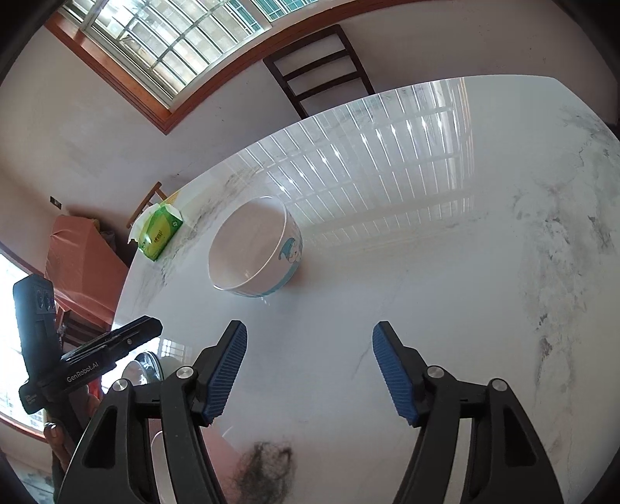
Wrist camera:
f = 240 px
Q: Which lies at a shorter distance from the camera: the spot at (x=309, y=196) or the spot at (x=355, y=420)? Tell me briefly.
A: The spot at (x=355, y=420) is in front.
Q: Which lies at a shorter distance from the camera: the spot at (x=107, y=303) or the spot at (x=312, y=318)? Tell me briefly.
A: The spot at (x=312, y=318) is in front.
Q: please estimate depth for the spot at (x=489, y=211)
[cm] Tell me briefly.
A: It's roughly 18.2 centimetres from the lens.
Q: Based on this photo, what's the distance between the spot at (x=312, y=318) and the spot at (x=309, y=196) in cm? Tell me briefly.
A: Approximately 17.1 centimetres.
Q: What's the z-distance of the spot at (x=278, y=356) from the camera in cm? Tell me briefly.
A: That's 23.0 centimetres.
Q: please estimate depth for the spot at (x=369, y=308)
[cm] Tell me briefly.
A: It's 20.7 centimetres away.
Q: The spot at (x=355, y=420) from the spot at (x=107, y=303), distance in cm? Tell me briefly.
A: Just about 242.6 centimetres.
